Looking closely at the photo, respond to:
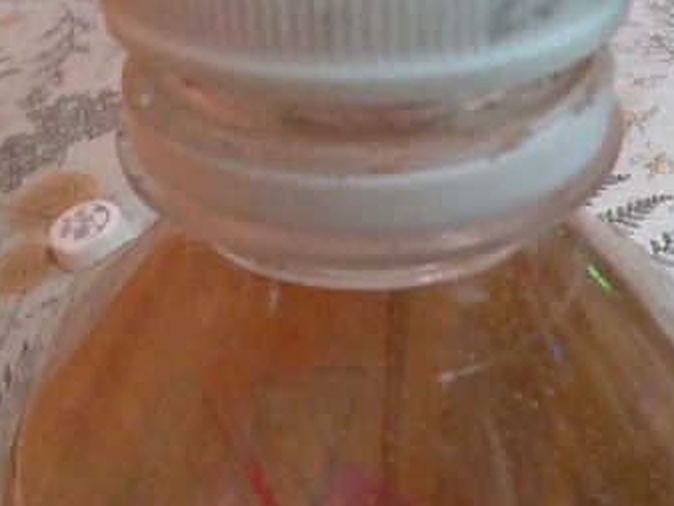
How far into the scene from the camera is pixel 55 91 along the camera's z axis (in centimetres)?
41.4

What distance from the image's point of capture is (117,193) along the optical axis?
338 millimetres

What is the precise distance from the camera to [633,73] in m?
0.331

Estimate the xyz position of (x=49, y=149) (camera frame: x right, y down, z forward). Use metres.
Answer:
(-0.138, -0.050, 0.374)

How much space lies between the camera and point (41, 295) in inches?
11.81

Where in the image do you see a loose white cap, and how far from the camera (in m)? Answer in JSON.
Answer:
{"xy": [83, 231], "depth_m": 0.304}

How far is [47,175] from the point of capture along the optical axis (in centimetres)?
35.9

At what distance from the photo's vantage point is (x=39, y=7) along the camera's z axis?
0.500 meters

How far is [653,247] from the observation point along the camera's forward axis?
260 millimetres

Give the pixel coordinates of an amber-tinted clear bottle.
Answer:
[375, 501]

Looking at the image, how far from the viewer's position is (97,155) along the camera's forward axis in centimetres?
36.3
